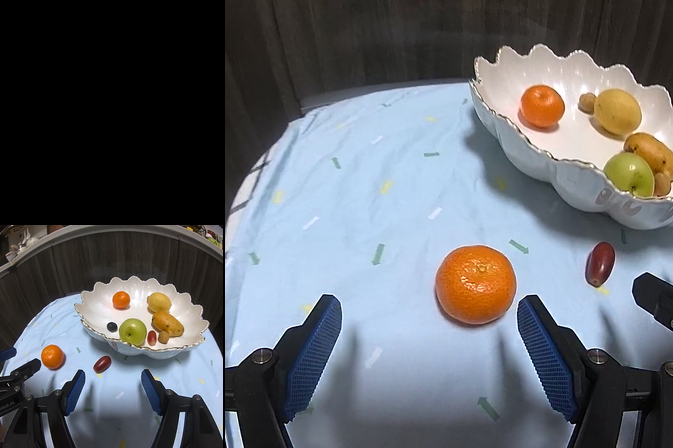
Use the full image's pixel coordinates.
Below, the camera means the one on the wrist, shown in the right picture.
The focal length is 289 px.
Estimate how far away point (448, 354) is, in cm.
15.0
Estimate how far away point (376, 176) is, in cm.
24.2
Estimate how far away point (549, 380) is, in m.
0.078
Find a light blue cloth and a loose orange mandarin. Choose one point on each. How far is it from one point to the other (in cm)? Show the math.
Light blue cloth: pixel (357, 185), depth ≈ 23.5 cm
Loose orange mandarin: pixel (475, 285), depth ≈ 14.4 cm
Difference across the image ≈ 10.5 cm
Depth difference = 23.5 - 14.4 = 9.1 cm
Total distance = √(difference across the image² + depth difference²) = √(10.5² + 9.1²) = 13.9 cm
